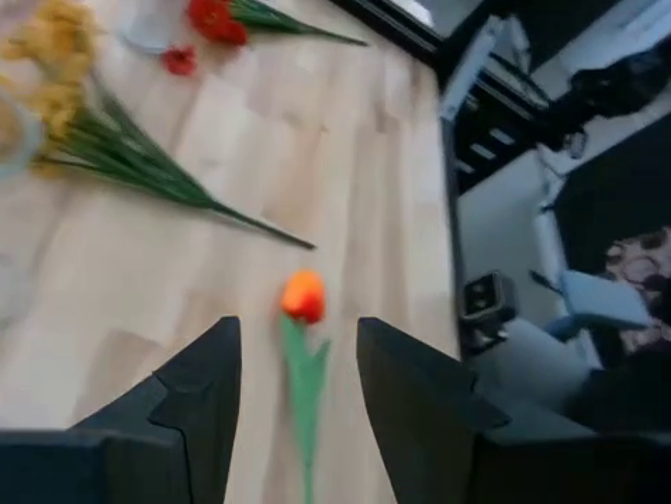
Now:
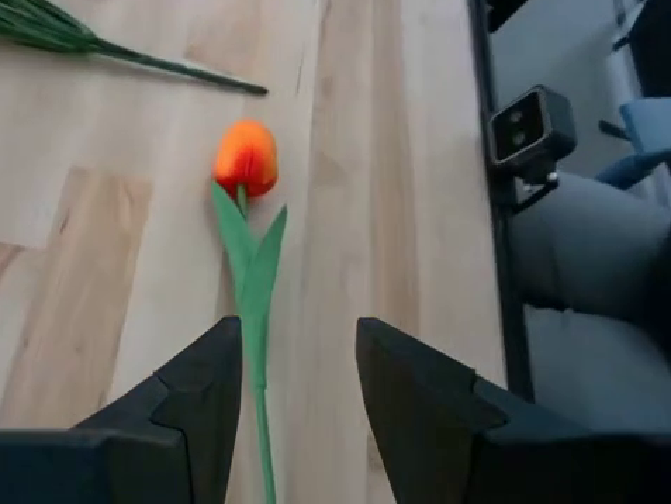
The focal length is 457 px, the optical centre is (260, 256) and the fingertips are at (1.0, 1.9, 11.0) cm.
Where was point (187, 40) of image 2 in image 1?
[264, 203]
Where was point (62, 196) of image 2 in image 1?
[179, 310]
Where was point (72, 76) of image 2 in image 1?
[190, 222]
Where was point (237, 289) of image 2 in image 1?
[294, 390]
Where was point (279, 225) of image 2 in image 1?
[326, 348]
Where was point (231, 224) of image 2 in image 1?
[294, 343]
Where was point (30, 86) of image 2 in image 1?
[163, 227]
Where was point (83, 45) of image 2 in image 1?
[201, 202]
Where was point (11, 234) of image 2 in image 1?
[147, 333]
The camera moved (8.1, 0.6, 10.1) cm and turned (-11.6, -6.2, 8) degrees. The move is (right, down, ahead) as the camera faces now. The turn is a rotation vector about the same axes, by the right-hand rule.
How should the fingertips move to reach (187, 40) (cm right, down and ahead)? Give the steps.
Same point in image 1: (264, 203)
Lens distortion: small
Without the rotation = (264, 203) rotated by (11.6, 6.2, -8) degrees = (300, 102)
Shift in x = 300 - 187 = 113 px
Pixels from centre = 300 - 260 = 40 px
Depth = (focal length * move right - pixels from centre * move ahead) / shift = (457 * 8.1 - 40 * 10.1) / 113 = (3701.7 - 404) / 113 = 3297.7 / 113 = 29.2 cm
Right of the camera = (x - centre x) * depth / focal length = (187 - 260) * 29.2 / 457 = -4.7 cm
Down from the camera = (y - centre y) * depth / focal length = (40 - 256) * 29.2 / 457 = -13.8 cm
Offset = (right, down, depth) - fingertips = (-4.7, -13.8, 29.2) - (1.0, 1.9, 11.0) = (-5.7, -15.7, 18.2) cm
Between the fingers? no
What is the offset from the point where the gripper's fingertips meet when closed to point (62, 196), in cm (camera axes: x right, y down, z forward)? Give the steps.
Same point in image 1: (179, 310)
Lens distortion: small
Without the rotation = (179, 310) rotated by (11.6, 6.2, -8) degrees = (231, 224)
Shift in x = 231 - 62 = 169 px
Pixels from centre = 231 - 260 = -29 px
Depth = (focal length * move right - pixels from centre * move ahead) / shift = (457 * 8.1 - (-29) * 10.1) / 169 = (3701.7 - (-292.9)) / 169 = 3994.6 / 169 = 23.6 cm
Right of the camera = (x - centre x) * depth / focal length = (62 - 260) * 23.6 / 457 = -10.2 cm
Down from the camera = (y - centre y) * depth / focal length = (196 - 256) * 23.6 / 457 = -3.1 cm
Offset = (right, down, depth) - fingertips = (-10.2, -3.1, 23.6) - (1.0, 1.9, 11.0) = (-11.2, -5.0, 12.6) cm
Between the fingers? no
